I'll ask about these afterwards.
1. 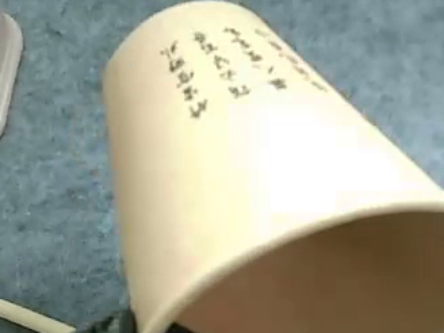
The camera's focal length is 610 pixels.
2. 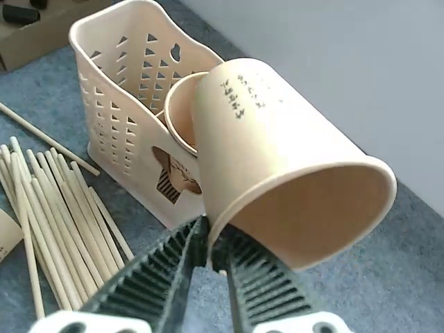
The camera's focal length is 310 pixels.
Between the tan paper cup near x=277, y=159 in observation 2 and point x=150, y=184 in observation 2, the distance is 20 cm.
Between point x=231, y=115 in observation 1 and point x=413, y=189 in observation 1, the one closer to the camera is point x=413, y=189 in observation 1.
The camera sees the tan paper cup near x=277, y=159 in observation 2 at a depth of 10 cm.
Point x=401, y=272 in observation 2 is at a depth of 40 cm.
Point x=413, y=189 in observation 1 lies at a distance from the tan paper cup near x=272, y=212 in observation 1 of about 2 cm.
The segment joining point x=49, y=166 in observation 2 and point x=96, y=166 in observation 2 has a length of 4 cm.
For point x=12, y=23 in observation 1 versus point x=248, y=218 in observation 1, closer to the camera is point x=248, y=218 in observation 1.
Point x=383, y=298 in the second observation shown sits 38 cm from the camera.
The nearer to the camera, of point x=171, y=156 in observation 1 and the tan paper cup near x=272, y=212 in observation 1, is the tan paper cup near x=272, y=212 in observation 1.
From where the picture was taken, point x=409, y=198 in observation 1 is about 10 cm away.
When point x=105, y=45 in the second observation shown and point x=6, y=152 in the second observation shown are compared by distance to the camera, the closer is point x=105, y=45 in the second observation shown.
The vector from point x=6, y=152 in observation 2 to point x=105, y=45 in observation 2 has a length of 15 cm.
